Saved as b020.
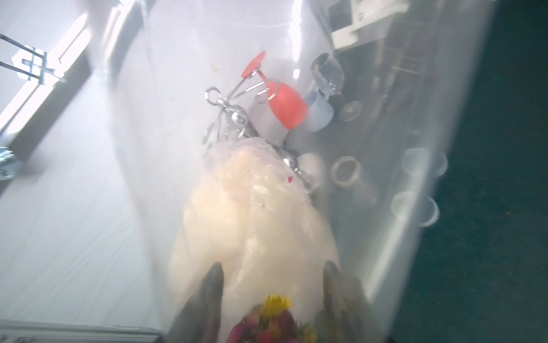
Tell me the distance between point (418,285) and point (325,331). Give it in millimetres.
About 243 mm.
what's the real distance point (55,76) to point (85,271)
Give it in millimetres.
It comes to 444 mm.
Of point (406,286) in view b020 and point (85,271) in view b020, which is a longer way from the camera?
point (85,271) in view b020
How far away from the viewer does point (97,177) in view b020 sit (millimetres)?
About 477 mm from the camera.
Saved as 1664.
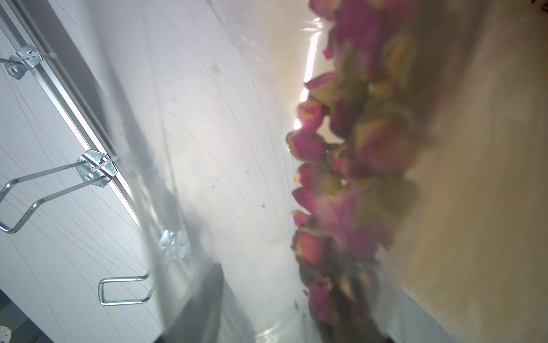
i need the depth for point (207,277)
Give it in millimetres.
Around 462 mm.
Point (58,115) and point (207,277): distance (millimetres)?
Somewhere around 430 mm.
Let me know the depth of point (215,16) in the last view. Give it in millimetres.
The depth is 370 mm.
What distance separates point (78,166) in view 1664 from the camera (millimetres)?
Maybe 327 mm.
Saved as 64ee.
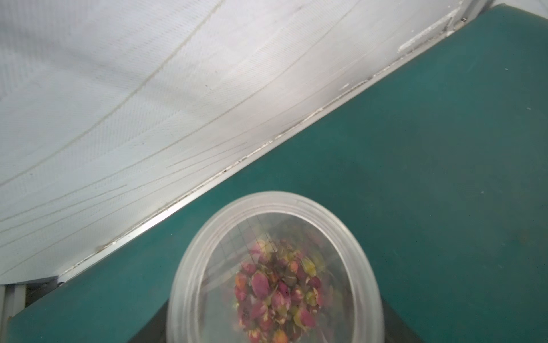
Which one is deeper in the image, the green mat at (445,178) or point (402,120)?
Point (402,120).
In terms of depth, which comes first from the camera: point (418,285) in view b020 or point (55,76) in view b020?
Should be point (418,285) in view b020.
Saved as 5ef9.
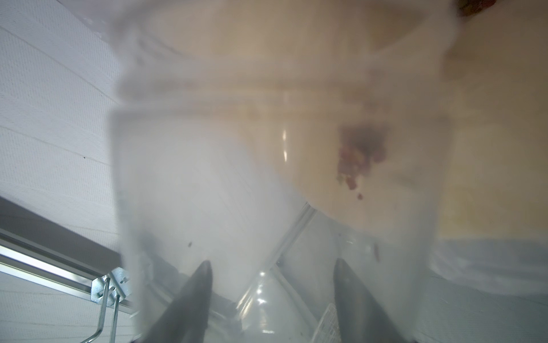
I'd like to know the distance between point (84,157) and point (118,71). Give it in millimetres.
About 147 mm.
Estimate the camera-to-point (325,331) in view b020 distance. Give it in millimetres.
Depth: 141 mm.
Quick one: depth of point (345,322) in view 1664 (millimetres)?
Looks like 66 mm.
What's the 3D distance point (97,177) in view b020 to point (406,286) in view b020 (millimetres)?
About 683 mm apart.
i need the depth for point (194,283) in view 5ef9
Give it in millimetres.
It's about 86 mm away.
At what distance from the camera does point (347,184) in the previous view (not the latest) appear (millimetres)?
Close to 198 mm.
